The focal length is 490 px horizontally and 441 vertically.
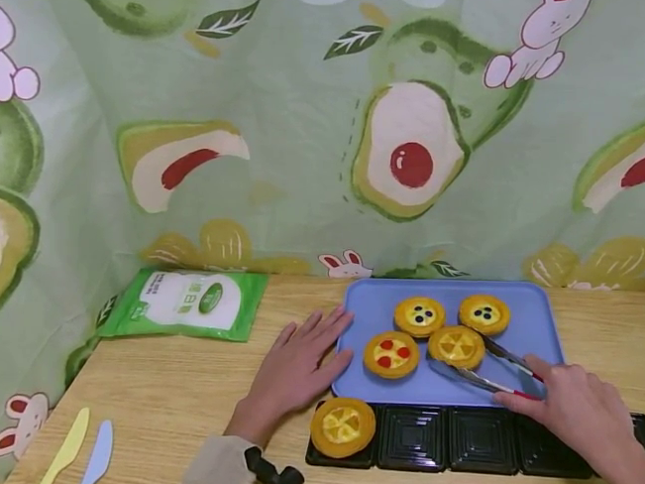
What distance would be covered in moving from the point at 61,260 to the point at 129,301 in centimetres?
13.5

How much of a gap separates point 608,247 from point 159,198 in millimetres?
618

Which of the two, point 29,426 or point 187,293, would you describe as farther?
point 187,293

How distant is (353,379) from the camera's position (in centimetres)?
63.9

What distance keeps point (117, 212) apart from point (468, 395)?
1.808 ft

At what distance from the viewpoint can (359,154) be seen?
576mm

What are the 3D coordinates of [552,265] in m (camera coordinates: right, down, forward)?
(0.341, 0.039, 0.685)

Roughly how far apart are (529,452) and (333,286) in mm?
373

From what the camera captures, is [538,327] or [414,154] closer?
[414,154]

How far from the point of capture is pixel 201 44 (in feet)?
1.587

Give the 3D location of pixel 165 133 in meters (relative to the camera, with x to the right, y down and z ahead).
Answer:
(-0.176, -0.138, 0.581)

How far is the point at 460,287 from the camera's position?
2.359ft

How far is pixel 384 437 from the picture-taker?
58.0cm

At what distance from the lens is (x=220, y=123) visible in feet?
1.914

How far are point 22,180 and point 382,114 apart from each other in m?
0.402

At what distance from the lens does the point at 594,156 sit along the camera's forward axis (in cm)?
50.8

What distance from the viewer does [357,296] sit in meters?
0.750

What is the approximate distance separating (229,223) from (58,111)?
0.259 metres

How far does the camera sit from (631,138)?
19.22 inches

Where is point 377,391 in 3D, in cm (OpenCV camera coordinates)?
(7.1, 20.8, 62.1)

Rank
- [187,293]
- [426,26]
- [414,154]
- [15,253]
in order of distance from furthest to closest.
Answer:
[187,293]
[15,253]
[414,154]
[426,26]

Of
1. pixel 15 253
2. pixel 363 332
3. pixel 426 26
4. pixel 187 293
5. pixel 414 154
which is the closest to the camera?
pixel 426 26

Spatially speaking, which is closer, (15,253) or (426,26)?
(426,26)
